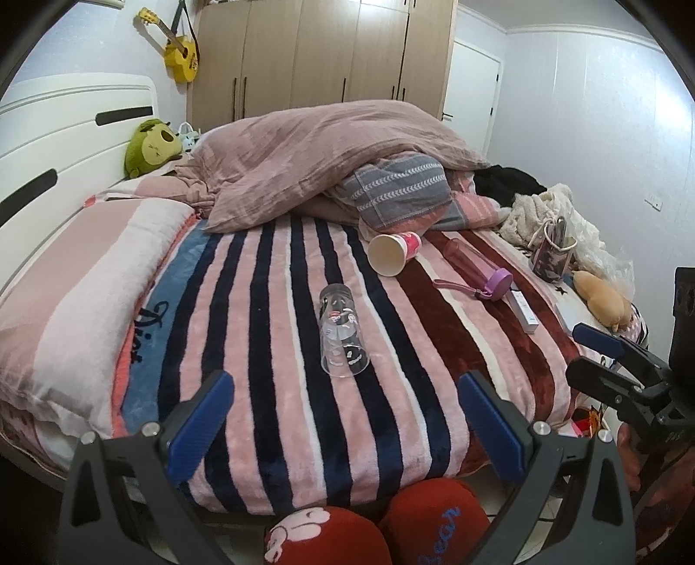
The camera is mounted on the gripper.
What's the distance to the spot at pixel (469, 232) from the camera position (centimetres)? About 76.6 centimetres
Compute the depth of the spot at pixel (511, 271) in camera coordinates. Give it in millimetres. About 590 millimetres
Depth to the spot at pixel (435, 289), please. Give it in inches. About 19.8 inches
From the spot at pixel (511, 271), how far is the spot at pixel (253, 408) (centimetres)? About 64.5 centimetres
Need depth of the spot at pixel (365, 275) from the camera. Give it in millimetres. About 521 millimetres
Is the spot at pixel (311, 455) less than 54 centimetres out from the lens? Yes
